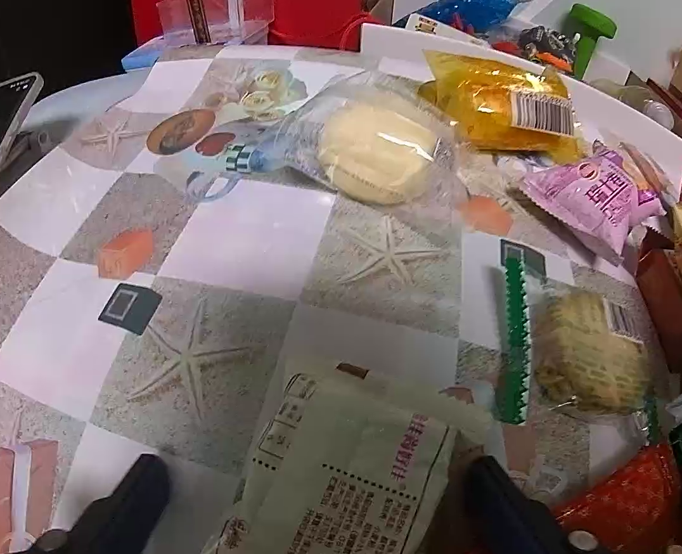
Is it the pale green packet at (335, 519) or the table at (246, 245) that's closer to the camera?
the pale green packet
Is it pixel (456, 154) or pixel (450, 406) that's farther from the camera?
pixel (456, 154)
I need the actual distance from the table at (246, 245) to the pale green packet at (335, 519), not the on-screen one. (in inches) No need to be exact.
4 inches
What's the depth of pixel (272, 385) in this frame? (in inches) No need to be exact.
5 inches
